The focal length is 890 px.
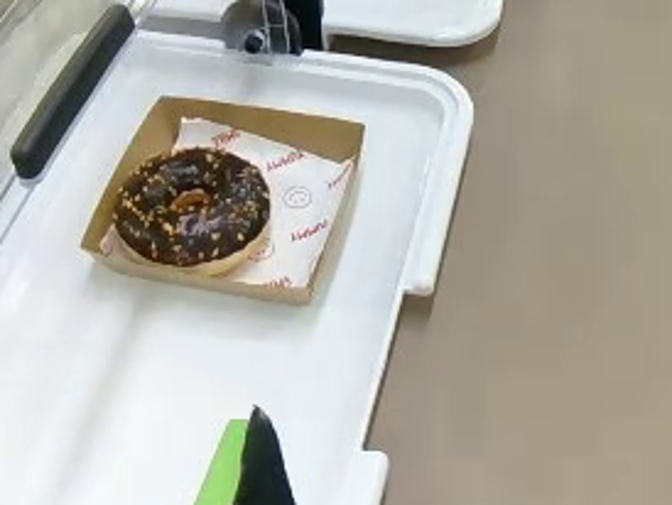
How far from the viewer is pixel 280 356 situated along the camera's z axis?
48.7 cm

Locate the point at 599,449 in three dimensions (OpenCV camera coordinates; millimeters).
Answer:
(136, 106, 447)

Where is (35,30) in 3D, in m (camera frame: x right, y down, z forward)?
(-0.143, -0.100, 0.392)

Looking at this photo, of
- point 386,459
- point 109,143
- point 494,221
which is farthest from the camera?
point 109,143

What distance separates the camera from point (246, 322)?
1.644 feet

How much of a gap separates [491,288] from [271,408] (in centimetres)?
14.7

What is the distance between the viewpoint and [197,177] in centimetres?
53.7

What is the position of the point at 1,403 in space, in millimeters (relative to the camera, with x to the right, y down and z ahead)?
(-190, 88, 478)

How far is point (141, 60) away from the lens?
628 mm

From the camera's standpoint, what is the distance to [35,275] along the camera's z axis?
1.741ft

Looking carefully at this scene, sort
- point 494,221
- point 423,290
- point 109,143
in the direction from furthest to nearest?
point 109,143 > point 494,221 > point 423,290

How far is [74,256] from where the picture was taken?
53.7cm

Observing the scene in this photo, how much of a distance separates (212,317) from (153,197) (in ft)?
0.264

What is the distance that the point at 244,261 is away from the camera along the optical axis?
1.684 ft

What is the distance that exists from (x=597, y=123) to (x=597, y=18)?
12.0 centimetres

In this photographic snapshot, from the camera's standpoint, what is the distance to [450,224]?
0.542m

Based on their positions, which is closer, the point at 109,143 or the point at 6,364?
the point at 6,364

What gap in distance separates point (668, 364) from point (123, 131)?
14.99 inches

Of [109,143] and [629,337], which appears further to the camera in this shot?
[109,143]

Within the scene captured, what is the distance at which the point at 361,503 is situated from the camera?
0.411 metres

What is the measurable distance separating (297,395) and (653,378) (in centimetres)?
19.5

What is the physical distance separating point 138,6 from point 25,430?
237 millimetres

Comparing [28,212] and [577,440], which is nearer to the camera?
[577,440]
